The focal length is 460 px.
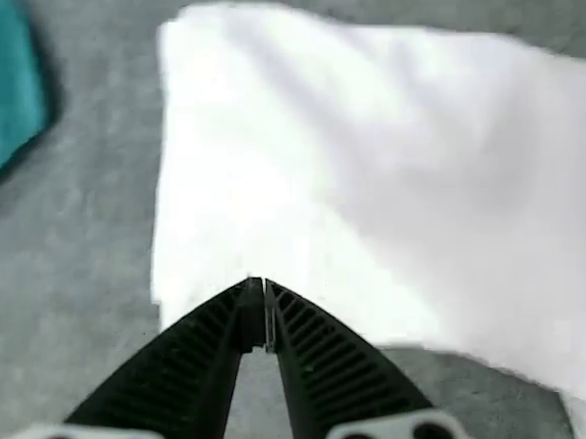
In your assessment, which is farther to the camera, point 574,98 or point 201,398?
point 574,98

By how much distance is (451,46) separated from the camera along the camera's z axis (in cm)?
20.5

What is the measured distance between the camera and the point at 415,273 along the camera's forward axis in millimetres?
216

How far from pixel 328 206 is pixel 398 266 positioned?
0.043 meters

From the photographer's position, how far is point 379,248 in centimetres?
21.4

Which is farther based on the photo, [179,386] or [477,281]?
[477,281]

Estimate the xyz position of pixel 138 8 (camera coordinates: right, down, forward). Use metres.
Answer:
(-0.067, -0.092, 0.200)

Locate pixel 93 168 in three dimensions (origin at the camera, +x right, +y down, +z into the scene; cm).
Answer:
(-9.0, -2.3, 20.8)

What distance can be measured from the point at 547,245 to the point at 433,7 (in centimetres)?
11.8

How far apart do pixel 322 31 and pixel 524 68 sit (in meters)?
0.090

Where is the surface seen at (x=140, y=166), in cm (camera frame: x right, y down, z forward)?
(-6.9, -2.4, 20.8)

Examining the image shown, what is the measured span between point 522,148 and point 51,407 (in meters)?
0.248

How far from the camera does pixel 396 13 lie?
8.00 inches

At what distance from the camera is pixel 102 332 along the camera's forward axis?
8.50 inches

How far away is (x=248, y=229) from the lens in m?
0.212

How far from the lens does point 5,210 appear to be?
209 mm

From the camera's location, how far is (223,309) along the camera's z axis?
11.6 cm

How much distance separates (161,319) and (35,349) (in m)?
0.061

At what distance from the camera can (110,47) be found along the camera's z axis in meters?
0.201

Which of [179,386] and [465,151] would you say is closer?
[179,386]

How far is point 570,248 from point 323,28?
14.9cm
